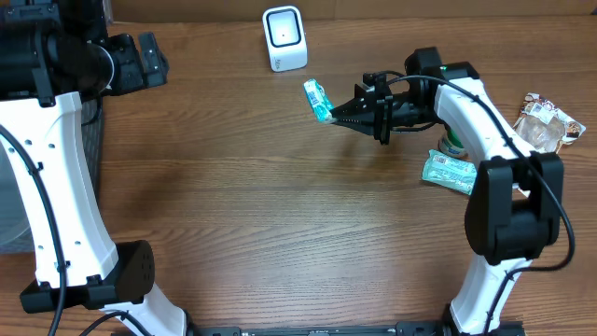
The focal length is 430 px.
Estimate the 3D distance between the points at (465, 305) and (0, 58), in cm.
65.5
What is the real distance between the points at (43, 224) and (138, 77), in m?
0.22
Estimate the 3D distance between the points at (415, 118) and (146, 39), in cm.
43.6
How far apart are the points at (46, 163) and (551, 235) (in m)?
0.55
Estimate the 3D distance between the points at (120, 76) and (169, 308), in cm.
34.5
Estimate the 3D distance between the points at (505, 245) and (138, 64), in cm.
49.3
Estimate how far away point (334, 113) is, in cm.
73.6
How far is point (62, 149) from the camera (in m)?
0.37
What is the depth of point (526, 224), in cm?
50.6
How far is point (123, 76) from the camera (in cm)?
52.2
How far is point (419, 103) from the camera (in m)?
0.69
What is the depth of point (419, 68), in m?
0.73
